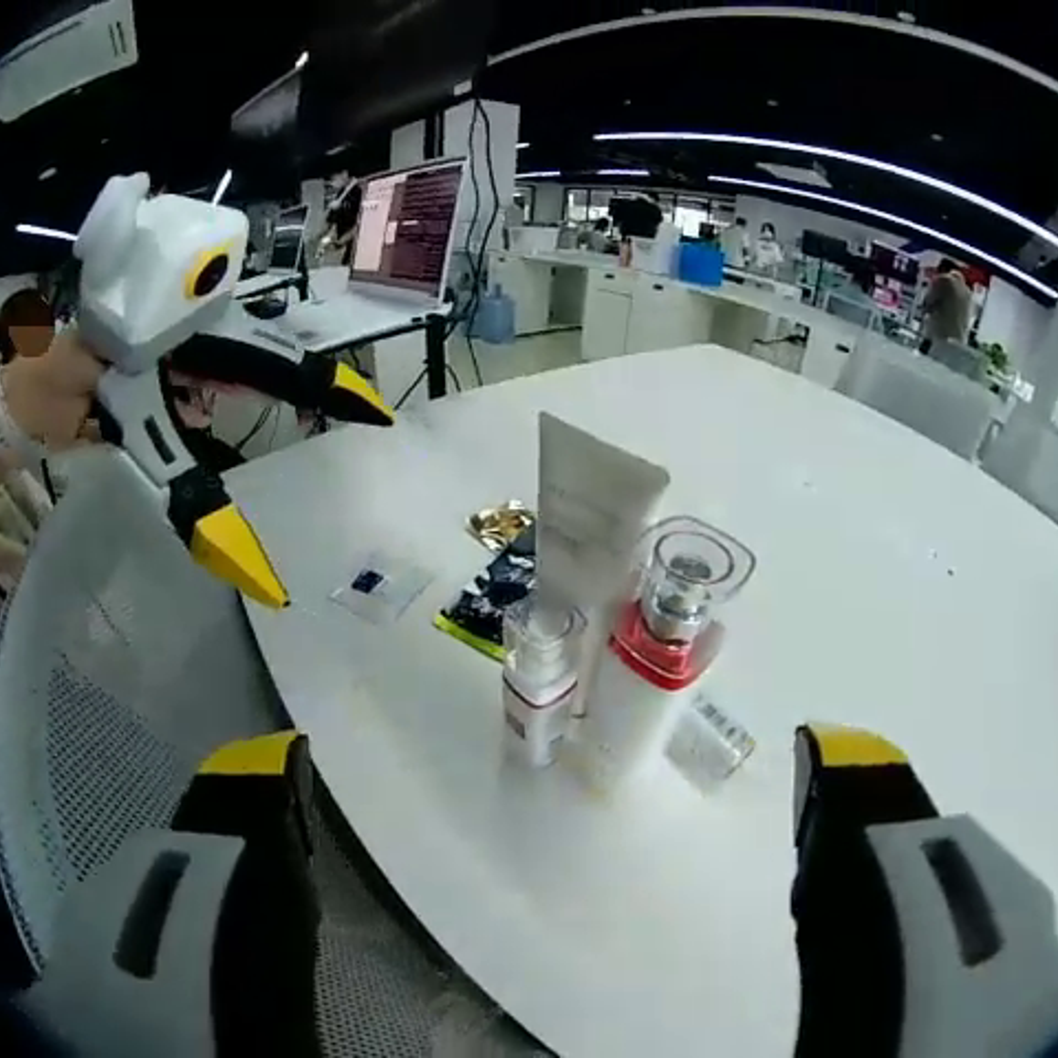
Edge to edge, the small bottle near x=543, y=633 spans 3.2 cm.
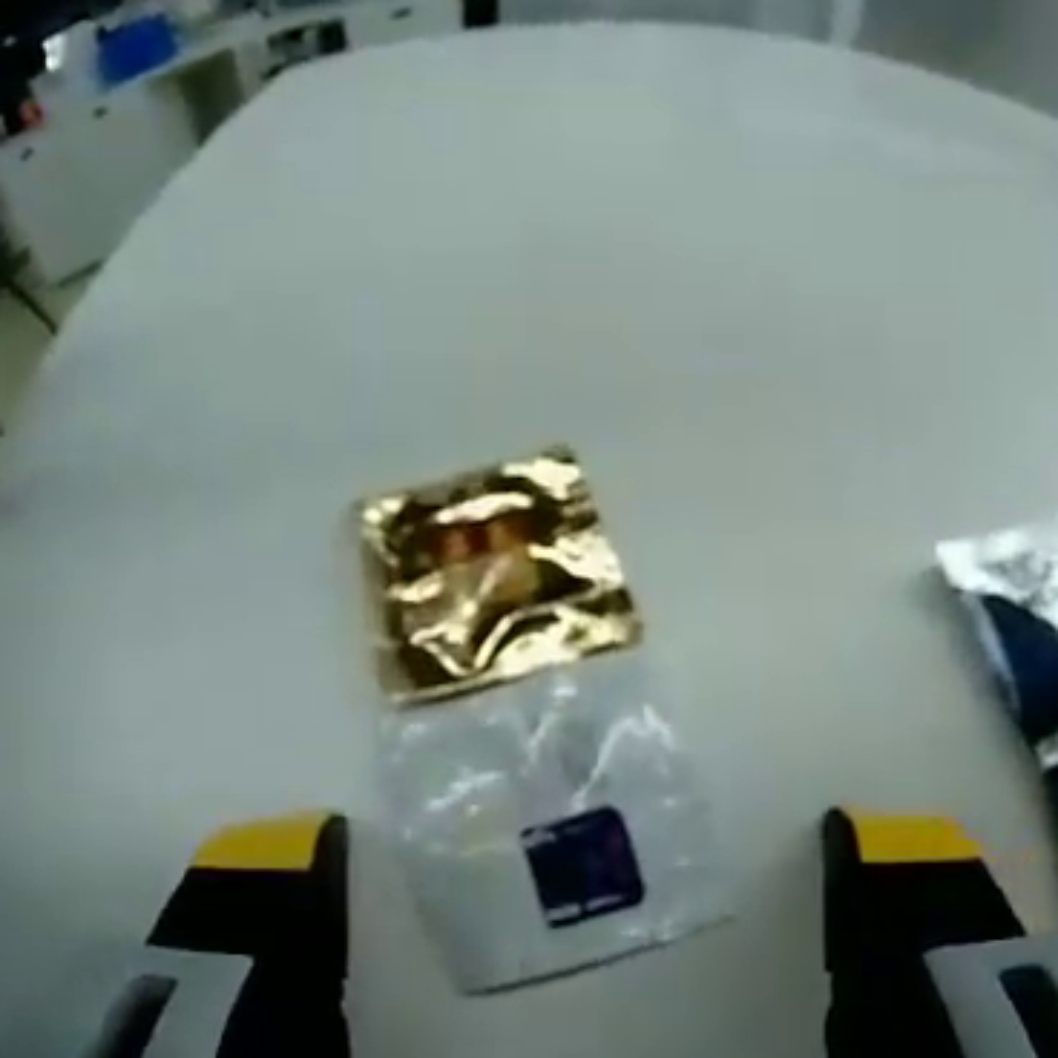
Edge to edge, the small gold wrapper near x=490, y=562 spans 6.2 cm.
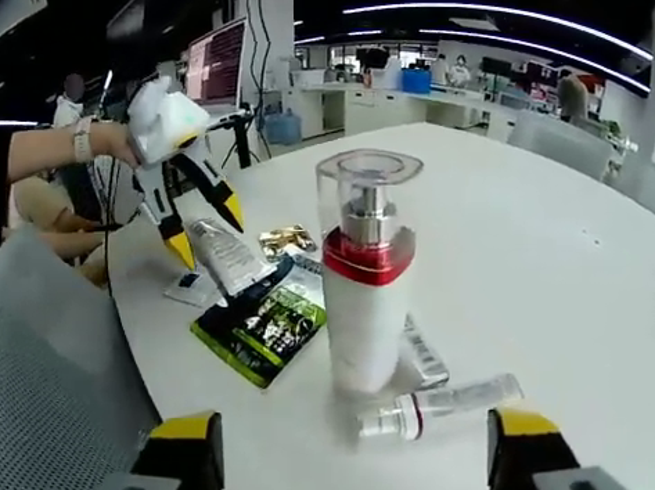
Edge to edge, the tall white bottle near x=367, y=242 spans 3.9 cm.
